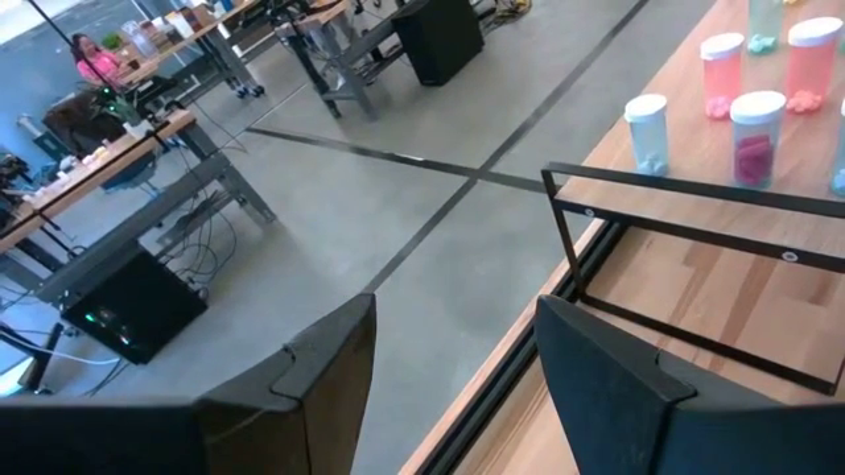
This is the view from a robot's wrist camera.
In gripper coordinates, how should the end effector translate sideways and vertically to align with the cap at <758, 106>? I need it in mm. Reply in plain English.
To line the gripper up with the cap at <758, 106> in its own frame, it should move 187 mm to the right and 45 mm up.
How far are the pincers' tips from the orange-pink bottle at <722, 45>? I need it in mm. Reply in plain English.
The orange-pink bottle at <722, 45> is located 331 mm from the end effector's fingertips.
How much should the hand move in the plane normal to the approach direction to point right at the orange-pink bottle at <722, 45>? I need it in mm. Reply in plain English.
The sideways and vertical offset from the gripper's axis to the orange-pink bottle at <722, 45> is 207 mm to the right and 84 mm up.
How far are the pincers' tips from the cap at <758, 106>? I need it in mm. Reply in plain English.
The cap at <758, 106> is located 254 mm from the end effector's fingertips.
